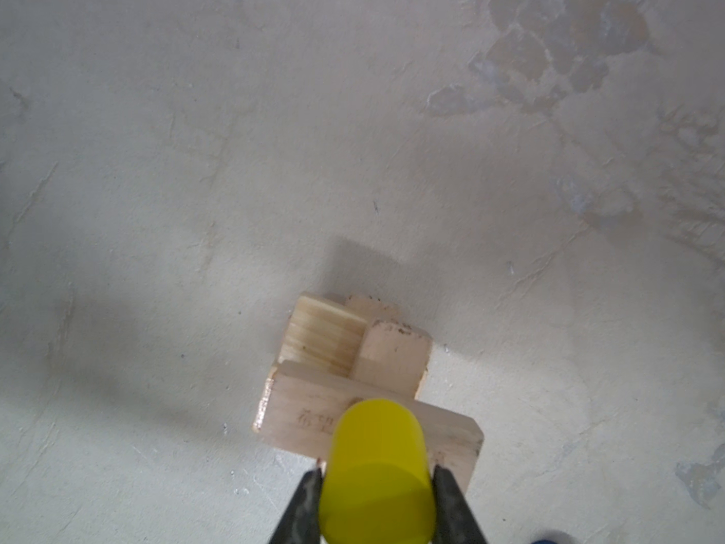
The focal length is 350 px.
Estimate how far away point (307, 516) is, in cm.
7.6
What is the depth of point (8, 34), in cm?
16.8
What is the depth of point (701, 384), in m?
0.20
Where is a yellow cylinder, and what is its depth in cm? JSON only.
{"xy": [378, 501], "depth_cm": 8.5}
